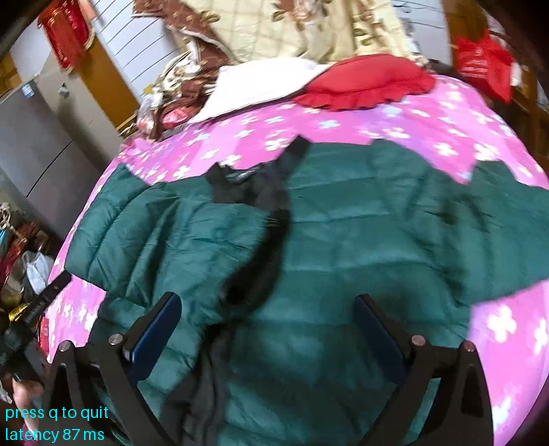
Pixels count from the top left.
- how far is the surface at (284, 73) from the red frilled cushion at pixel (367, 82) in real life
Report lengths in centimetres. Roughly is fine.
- 24 cm
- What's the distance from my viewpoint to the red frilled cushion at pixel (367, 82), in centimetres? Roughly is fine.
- 33 cm
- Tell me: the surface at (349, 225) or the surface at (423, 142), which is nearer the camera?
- the surface at (349, 225)
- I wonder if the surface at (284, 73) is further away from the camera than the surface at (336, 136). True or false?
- true
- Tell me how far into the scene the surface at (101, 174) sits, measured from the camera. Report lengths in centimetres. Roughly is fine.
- 119 cm
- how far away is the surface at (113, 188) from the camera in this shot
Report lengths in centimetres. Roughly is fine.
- 21 cm
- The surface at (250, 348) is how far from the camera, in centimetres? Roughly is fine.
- 15 cm
